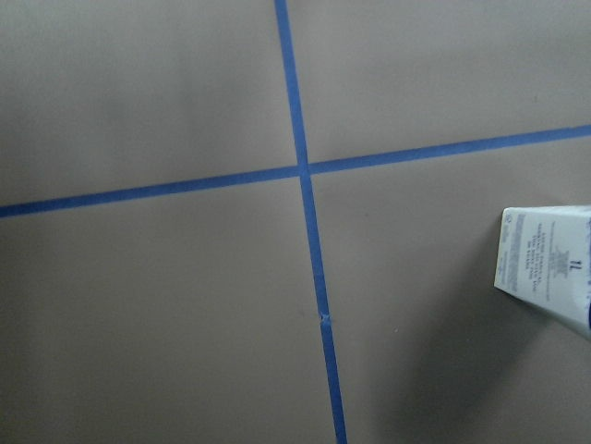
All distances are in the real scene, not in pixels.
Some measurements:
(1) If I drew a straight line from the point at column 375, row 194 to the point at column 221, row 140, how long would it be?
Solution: Around 13.9 cm.
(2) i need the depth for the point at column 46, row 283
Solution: Approximately 37.3 cm.
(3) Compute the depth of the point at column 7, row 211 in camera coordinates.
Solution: Depth: 36.6 cm.
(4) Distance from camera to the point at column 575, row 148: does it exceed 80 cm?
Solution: Nope
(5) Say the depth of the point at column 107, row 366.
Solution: Its depth is about 38.1 cm.
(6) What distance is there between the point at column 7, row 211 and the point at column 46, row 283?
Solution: About 7.0 cm apart.
